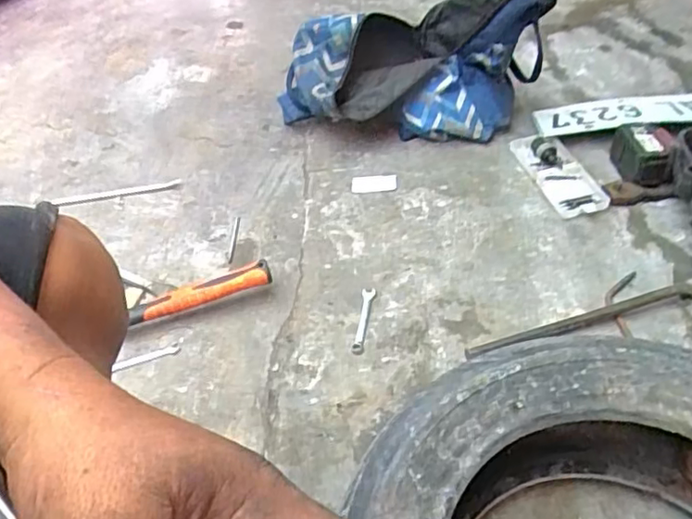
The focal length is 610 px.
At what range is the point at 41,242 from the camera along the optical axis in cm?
37.8

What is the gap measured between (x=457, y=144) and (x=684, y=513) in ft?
2.64

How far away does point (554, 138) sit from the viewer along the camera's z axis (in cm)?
124.0

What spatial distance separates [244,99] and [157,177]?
0.34m

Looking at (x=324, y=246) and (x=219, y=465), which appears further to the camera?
(x=324, y=246)

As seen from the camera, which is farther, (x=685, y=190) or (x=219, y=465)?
(x=685, y=190)

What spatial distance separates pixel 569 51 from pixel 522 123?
47.7 cm

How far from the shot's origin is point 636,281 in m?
0.95

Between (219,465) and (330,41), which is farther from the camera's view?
(330,41)

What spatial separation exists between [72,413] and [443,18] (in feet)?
4.37

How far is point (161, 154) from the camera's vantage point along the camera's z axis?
51.09 inches

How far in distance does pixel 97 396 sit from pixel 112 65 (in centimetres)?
156.5

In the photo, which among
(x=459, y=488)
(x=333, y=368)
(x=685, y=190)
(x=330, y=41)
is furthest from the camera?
(x=330, y=41)

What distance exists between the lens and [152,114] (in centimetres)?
145.0

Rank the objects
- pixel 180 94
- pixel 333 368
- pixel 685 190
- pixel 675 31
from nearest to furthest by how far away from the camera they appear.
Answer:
pixel 333 368 < pixel 685 190 < pixel 180 94 < pixel 675 31

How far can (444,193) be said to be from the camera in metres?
1.16

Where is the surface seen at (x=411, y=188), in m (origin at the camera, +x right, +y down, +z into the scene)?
(0.127, -0.137, 1.176)

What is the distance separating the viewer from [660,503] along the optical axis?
705mm

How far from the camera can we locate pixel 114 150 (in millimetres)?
1286

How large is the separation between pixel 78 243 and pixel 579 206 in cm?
91.2

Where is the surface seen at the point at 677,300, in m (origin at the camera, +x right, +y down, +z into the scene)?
(0.500, 0.062, 0.924)

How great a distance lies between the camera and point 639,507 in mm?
704

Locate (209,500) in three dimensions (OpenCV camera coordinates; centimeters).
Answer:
(-5.0, 8.8, 22.3)
